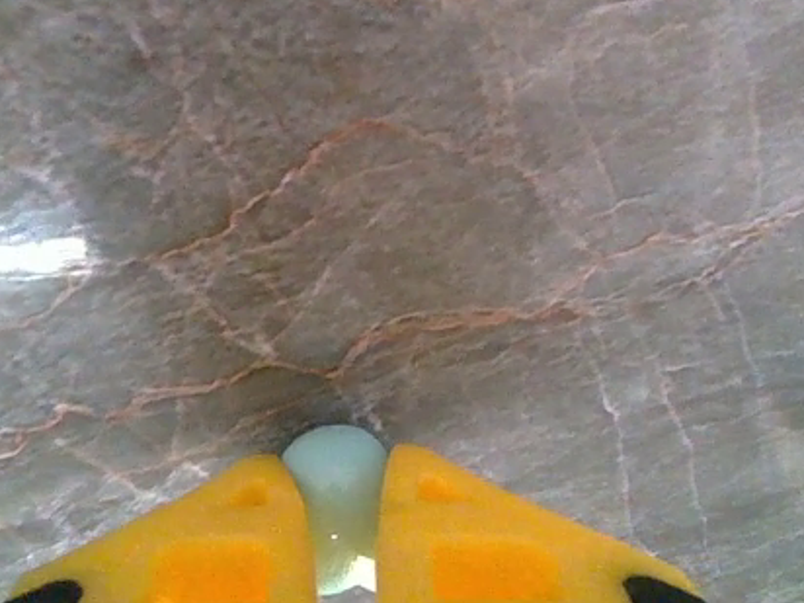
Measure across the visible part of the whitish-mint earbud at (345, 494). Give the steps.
Physical size ≈ 1.7 cm
Edge pixels: (325, 426), (365, 561)
Size in the image = √((365 − 325)² + (561 − 426)²) = 141 px
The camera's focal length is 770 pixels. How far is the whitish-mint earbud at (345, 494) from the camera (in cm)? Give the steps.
Depth = focal length × physical size / size in the image = 770 × 1.7 / 141 = 9.3 cm
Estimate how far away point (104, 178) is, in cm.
7.8
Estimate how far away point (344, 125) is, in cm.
7.7
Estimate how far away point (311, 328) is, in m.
0.090
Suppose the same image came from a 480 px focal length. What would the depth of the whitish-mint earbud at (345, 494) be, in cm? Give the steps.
Depth = focal length × physical size / size in the image = 480 × 1.7 / 141 = 5.8 cm
